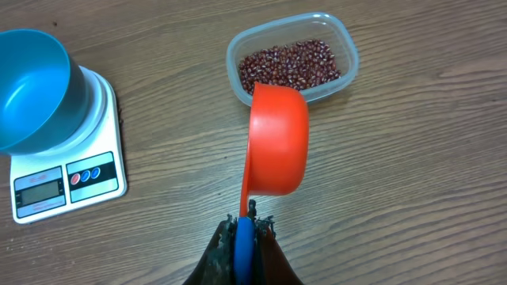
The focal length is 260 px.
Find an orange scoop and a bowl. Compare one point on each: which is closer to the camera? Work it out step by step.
Orange scoop: pixel (277, 149), depth ≈ 11.2 cm
Bowl: pixel (309, 26), depth ≈ 35.2 cm
Comparison: 11.2 < 35.2
Closer to the camera: orange scoop
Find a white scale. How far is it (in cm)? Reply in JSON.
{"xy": [67, 177], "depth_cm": 34.9}
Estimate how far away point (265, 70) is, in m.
0.350
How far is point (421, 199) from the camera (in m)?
0.325
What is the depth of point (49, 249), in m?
0.339
